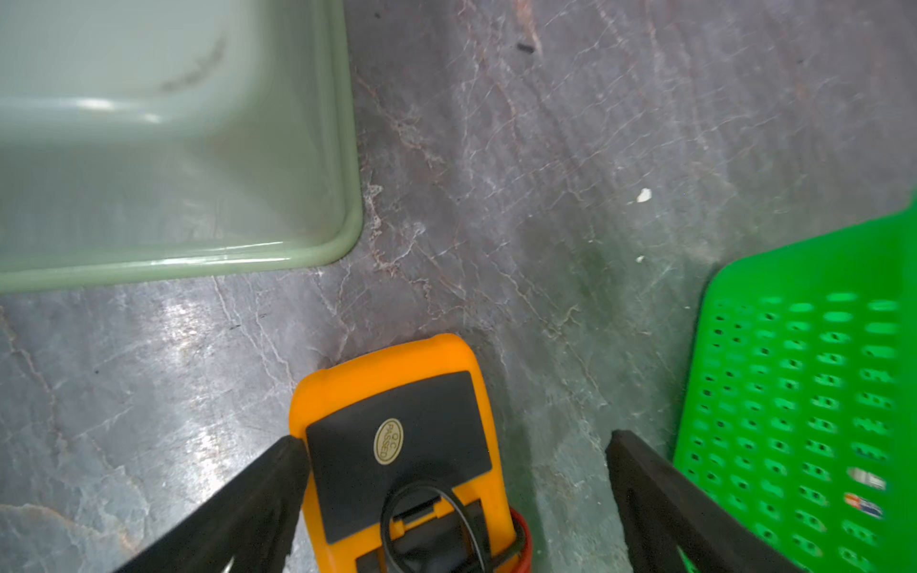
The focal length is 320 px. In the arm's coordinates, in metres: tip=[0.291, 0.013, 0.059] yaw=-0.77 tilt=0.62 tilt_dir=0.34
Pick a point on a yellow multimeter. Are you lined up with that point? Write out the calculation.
Yellow multimeter: at (397, 392)
Where the gripper would land if it went straight down: (446, 436)
Error right in the picture ≈ -0.017 m
Error up in the picture ≈ 0.014 m
Picture right, in the arm's axes = (cos(yaw), sin(yaw)) = (cos(-0.77), sin(-0.77)) = (0.718, -0.696)
Picture up, in the arm's axes = (-sin(yaw), cos(yaw)) = (0.696, 0.718)
Move = error right × picture right + error up × picture up = -0.017 × (0.718, -0.696) + 0.014 × (0.696, 0.718) = (-0.002, 0.022) m
New position = tip + move = (0.291, 0.013) + (-0.002, 0.022) = (0.289, 0.035) m
Distance to move = √((-0.002)² + 0.022²) = 0.022 m
Lined up (within 0.02 m)? 0.022 ≥ 0.02, so no
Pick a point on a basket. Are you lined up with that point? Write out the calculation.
Basket: at (794, 377)
Where the gripper would land if it went straight down: (446, 436)
Error right in the picture ≈ 0.135 m
Error up in the picture ≈ 0.013 m
Picture right, in the arm's axes = (cos(yaw), sin(yaw)) = (cos(-0.77), sin(-0.77)) = (0.718, -0.696)
Picture up, in the arm's axes = (-sin(yaw), cos(yaw)) = (0.696, 0.718)
Move = error right × picture right + error up × picture up = 0.135 × (0.718, -0.696) + 0.013 × (0.696, 0.718) = (0.106, -0.085) m
New position = tip + move = (0.291, 0.013) + (0.106, -0.085) = (0.397, -0.072) m
Distance to move = √(0.106² + (-0.085)²) = 0.136 m
Lined up (within 0.02 m)? 0.136 ≥ 0.02, so no
